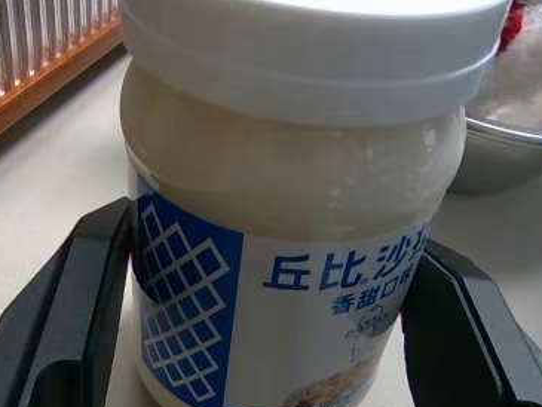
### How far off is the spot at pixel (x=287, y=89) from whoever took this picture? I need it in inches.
2.6

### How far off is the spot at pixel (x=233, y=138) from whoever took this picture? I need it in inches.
2.9

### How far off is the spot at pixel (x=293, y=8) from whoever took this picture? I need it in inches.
2.4

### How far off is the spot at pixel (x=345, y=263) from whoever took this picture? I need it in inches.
3.3

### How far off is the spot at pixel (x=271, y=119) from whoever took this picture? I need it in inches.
2.8

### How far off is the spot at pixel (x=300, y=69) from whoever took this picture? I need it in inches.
2.6

